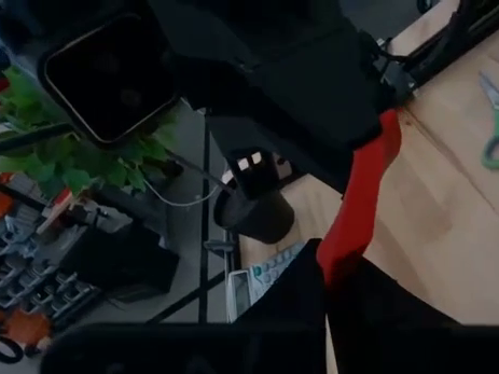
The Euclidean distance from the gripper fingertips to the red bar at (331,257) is 1.0 inches.
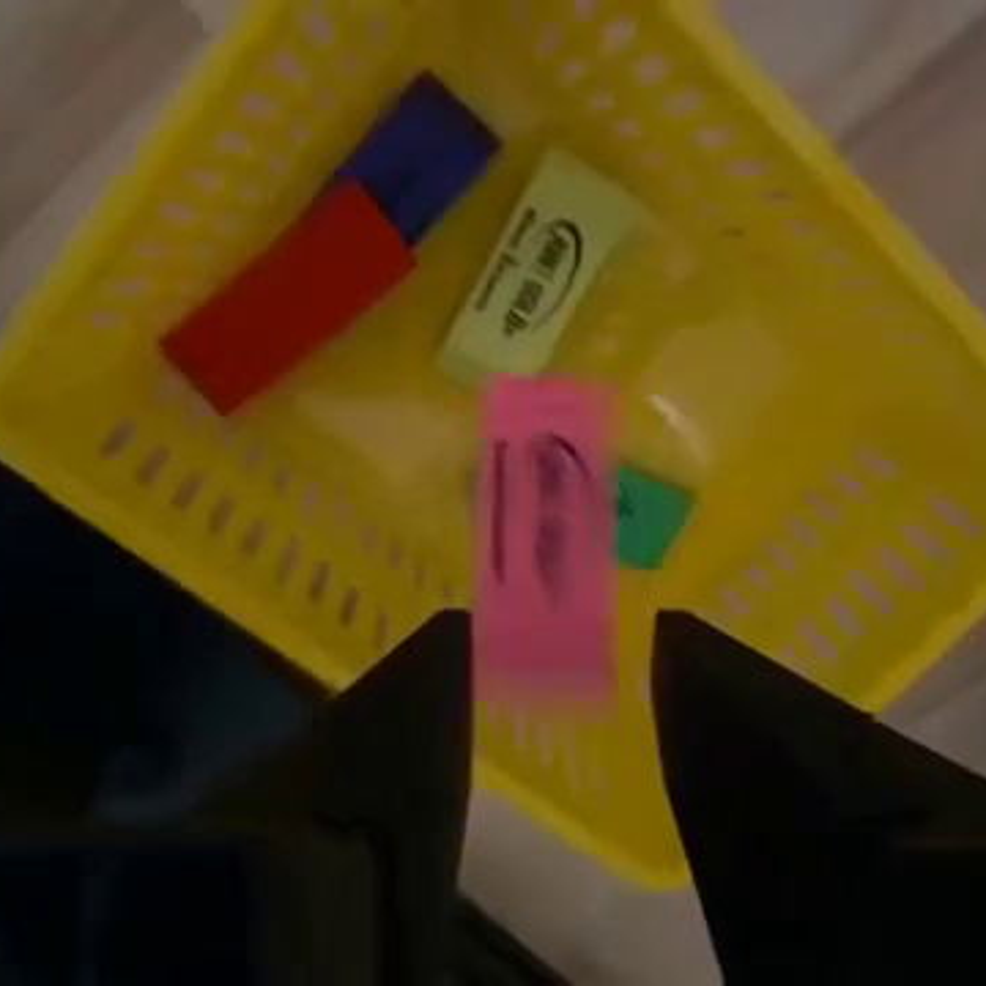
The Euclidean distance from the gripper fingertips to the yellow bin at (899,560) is 3.9 inches.
